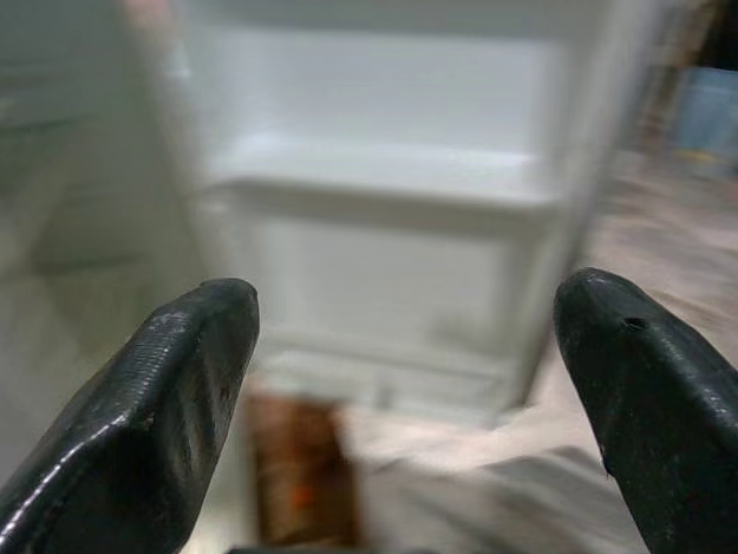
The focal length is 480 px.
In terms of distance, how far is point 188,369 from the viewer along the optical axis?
6.9 centimetres

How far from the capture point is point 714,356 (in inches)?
2.60

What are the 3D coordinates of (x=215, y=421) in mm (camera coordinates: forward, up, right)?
(81, -24, -26)

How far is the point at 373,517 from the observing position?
854 millimetres

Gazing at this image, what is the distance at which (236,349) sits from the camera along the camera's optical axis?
0.090 m

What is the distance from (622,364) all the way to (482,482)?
0.905m

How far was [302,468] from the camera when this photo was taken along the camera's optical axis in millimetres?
850

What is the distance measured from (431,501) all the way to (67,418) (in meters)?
0.906

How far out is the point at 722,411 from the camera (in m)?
0.059

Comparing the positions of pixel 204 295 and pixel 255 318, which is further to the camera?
pixel 255 318

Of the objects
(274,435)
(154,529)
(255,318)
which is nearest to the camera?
(154,529)

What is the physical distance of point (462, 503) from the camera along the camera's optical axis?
86.2 centimetres

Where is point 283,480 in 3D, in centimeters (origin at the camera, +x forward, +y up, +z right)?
(85.1, -35.8, -15.0)

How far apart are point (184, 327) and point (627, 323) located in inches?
2.71

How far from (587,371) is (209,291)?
71 mm

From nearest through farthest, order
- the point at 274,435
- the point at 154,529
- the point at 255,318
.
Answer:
the point at 154,529 → the point at 255,318 → the point at 274,435

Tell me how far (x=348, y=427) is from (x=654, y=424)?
3.067 feet

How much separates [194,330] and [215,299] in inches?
0.43

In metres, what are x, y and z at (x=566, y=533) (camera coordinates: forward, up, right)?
(0.837, -0.448, 0.345)

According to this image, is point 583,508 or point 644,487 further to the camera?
point 583,508

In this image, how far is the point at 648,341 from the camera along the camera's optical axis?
7.0 centimetres

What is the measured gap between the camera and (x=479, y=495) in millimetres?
871
